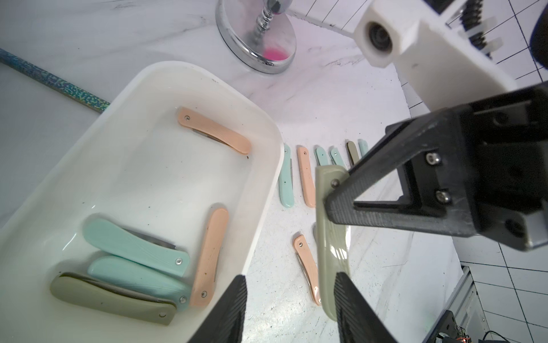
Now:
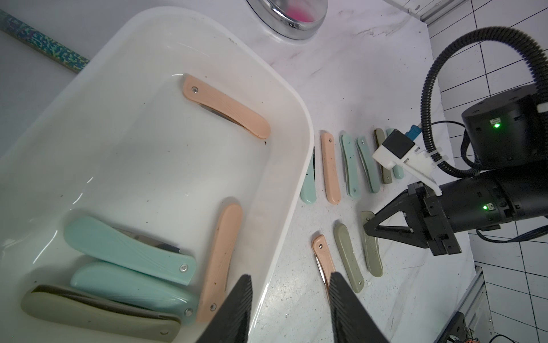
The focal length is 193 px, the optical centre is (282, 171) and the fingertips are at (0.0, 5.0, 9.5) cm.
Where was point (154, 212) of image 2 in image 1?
[153, 216]
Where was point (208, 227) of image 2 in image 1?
[199, 227]
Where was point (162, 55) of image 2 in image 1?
[162, 94]
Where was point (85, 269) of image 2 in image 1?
[99, 261]
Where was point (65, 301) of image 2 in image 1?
[85, 285]
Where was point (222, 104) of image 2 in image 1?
[210, 128]
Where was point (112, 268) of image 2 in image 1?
[121, 261]
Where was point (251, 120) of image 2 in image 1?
[234, 140]
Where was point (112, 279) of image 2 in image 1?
[120, 270]
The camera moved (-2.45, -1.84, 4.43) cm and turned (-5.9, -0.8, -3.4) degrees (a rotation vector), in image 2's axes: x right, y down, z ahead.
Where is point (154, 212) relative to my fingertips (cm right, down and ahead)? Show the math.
Same point in image 1: (153, 216)
Lens distortion: small
Without the rotation = (153, 216) rotated by (5.9, 0.8, 3.4) degrees = (157, 188)
Parallax in y = 188 - 212 = -24 px
Pixels from centre = 188 - 171 = 17 px
Depth = (focal length · move down - pixels from centre · move ahead) / parallax = (193 · (-1.84) - 17 · 4.43) / (-24) = (-355.12 - 75.31) / (-24) = -430.43 / (-24) = 17.9 cm
Right of the camera ≈ -12.0 cm
Down from the camera ≈ 3.6 cm
From the fingertips = (right, down, depth) - fingertips = (-12.0, 3.6, 17.9) - (0.0, 5.0, 9.5) = (-12.0, -1.4, 8.4) cm
Between the fingers? no
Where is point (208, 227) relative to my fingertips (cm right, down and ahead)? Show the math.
Same point in image 1: (199, 227)
Lens distortion: small
Without the rotation = (199, 227) rotated by (5.9, 0.8, 3.4) degrees = (202, 201)
Parallax in y = 201 - 227 = -26 px
Pixels from centre = 201 - 171 = 30 px
Depth = (focal length · move down - pixels from centre · move ahead) / parallax = (193 · (-1.84) - 30 · 4.43) / (-26) = (-355.12 - 132.9) / (-26) = -488.02 / (-26) = 18.8 cm
Right of the camera ≈ -7.2 cm
Down from the camera ≈ 5.1 cm
From the fingertips = (right, down, depth) - fingertips = (-7.2, 5.1, 18.8) - (0.0, 5.0, 9.5) = (-7.2, 0.1, 9.3) cm
Between the fingers? no
